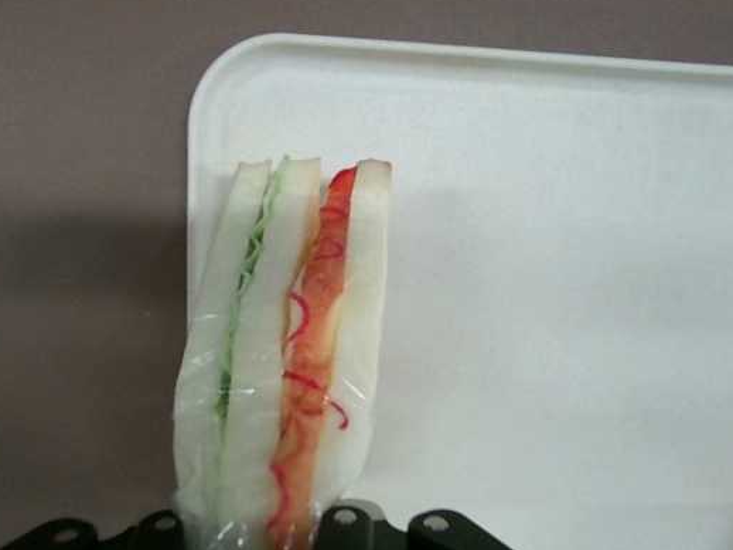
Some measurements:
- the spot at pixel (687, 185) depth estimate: 0.23 m
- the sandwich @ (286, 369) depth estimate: 0.12 m
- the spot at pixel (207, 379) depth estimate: 0.12 m
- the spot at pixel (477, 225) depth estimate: 0.23 m
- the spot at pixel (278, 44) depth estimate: 0.21 m
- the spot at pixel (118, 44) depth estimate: 0.21 m
